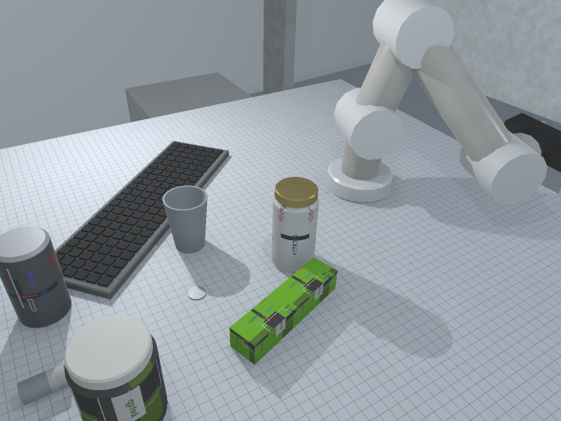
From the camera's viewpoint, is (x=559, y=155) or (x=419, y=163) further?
(x=419, y=163)

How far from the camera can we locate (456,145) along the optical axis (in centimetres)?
105.8

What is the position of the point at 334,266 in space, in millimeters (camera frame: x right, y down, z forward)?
(82, 86, 723)

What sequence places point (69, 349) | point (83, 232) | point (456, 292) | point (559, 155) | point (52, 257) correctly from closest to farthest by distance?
1. point (69, 349)
2. point (52, 257)
3. point (456, 292)
4. point (83, 232)
5. point (559, 155)

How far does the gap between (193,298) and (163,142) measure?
1.590 feet

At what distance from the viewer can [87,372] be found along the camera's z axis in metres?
0.429

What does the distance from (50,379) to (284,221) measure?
1.111ft

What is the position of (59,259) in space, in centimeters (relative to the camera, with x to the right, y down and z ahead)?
(-32.6, 7.2, 69.5)

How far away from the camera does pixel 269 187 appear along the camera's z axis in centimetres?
89.7

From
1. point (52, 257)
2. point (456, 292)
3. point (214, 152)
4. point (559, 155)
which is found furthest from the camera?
point (214, 152)

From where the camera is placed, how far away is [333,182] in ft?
2.853

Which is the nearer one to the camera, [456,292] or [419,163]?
[456,292]

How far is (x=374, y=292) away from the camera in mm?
681

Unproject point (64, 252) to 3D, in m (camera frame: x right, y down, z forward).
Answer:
(-0.325, 0.063, 0.708)

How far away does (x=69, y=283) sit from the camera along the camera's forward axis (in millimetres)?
662

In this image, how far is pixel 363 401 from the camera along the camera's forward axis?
0.540 meters

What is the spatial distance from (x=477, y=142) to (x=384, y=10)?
0.257 meters

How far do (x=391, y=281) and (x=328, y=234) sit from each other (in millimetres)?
138

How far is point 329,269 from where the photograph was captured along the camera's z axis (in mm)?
662

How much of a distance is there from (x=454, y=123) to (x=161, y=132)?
2.092 ft

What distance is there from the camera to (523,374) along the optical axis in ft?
1.885

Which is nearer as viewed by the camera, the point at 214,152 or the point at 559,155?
the point at 559,155

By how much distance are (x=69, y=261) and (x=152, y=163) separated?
0.967 feet
